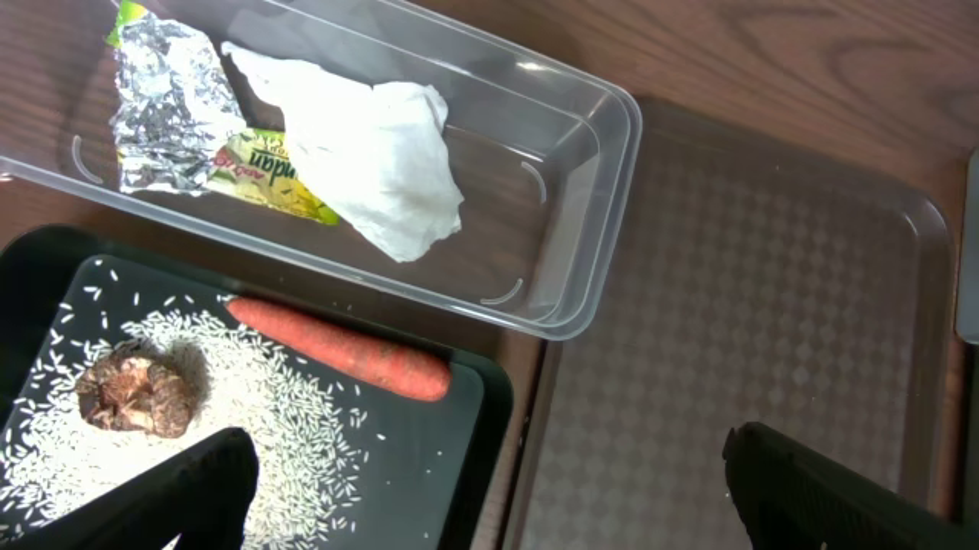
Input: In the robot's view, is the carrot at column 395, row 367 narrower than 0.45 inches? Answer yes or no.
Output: No.
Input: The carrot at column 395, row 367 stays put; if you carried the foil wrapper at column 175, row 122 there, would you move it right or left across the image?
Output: right
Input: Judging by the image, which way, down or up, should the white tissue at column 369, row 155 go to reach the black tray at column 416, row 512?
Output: down
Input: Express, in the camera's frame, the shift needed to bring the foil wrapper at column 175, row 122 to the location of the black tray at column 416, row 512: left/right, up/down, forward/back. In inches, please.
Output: right: 5.3, down: 9.1, forward: 0.8
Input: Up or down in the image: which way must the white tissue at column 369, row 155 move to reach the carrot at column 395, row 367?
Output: down
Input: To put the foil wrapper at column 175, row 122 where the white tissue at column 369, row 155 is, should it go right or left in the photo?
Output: right
